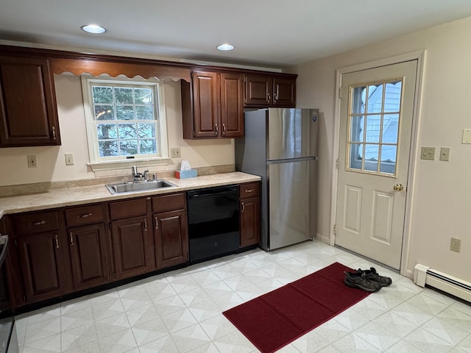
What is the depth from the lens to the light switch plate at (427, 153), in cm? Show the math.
Edge pixels: (420, 153), (435, 153)
Actual size parallel to the image plane ≈ 12.6 cm
Size in pixels = 435 - 420 = 15 px
Focal length ≈ 290 px
Distance from the camera = focal length * actual size / size in pixels = 290 * 12.6 / 15 = 243.6 cm
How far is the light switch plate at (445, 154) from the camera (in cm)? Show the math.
Edge pixels: (444, 147), (444, 161)
Actual size parallel to the image plane ≈ 11.8 cm
Size in pixels = 161 - 147 = 14 px
Distance from the camera = focal length * actual size / size in pixels = 290 * 11.8 / 14 = 244.4 cm
